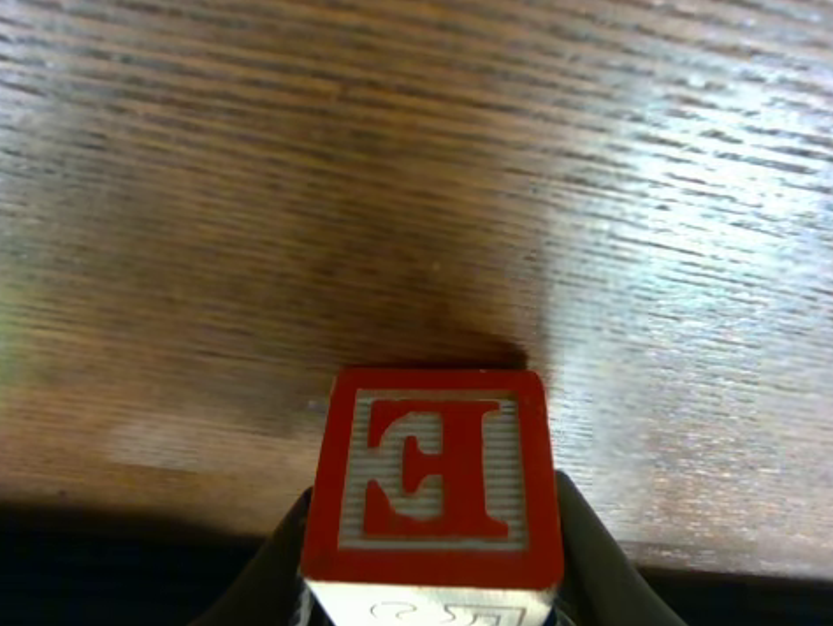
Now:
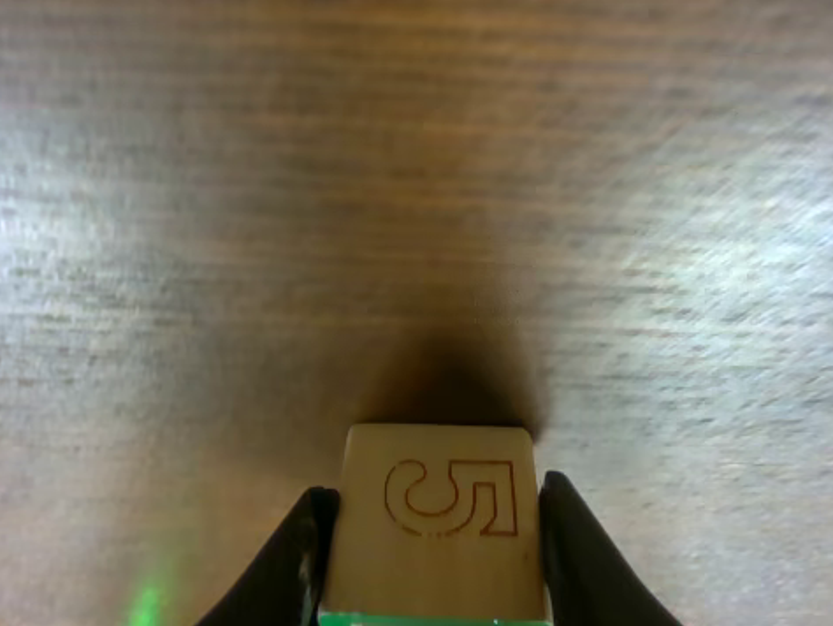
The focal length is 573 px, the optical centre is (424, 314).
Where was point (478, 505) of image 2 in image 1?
moved
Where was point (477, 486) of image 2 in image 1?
moved
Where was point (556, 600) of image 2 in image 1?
on the gripper
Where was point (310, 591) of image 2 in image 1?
on the gripper
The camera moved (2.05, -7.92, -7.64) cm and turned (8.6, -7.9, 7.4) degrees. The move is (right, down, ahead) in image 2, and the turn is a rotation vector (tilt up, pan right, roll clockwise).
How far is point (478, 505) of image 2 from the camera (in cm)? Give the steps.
In image 1: it moved, so can't triangulate
Estimated depth ≈ 7.8 cm
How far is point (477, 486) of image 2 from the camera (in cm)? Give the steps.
In image 1: it moved, so can't triangulate
Estimated depth ≈ 8.0 cm
